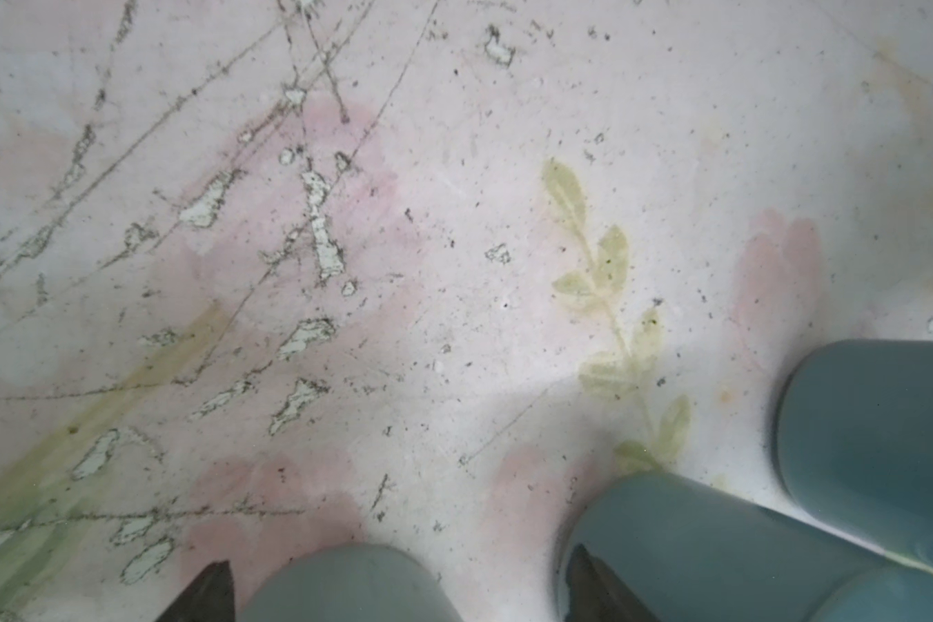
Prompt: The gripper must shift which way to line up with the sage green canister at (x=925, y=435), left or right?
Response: Right.

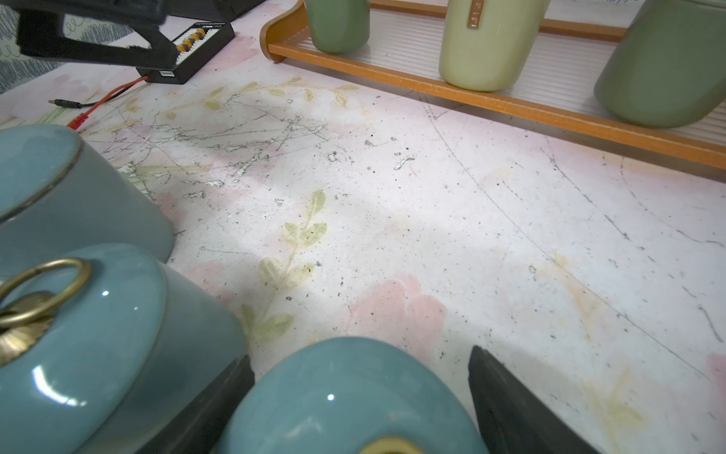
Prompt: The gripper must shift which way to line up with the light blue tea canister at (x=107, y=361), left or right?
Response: Left.

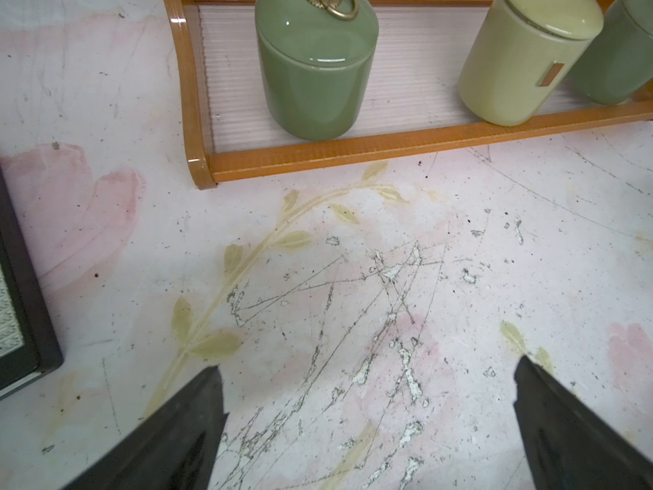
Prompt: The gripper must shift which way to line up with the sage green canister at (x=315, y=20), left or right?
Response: Left.

